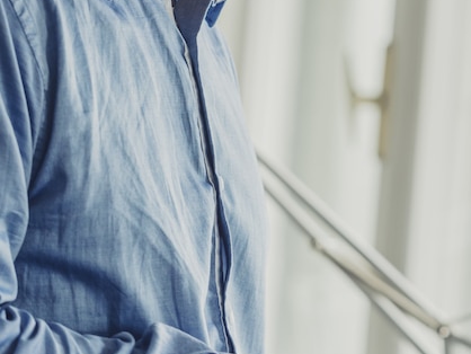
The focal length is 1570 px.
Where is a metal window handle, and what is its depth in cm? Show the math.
Position in the image: (373, 97)
Endpoints: (382, 158), (387, 47)
Apparent span = sqrt((387 - 382)^2 + (158 - 47)^2) = 111 px
True span ≈ 17.1 cm
Depth = focal length * true span / apparent span = 1570 * 17.1 / 111 = 241.9 cm
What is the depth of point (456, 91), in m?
2.373
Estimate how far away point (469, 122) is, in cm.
236.2
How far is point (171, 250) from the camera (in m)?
1.168
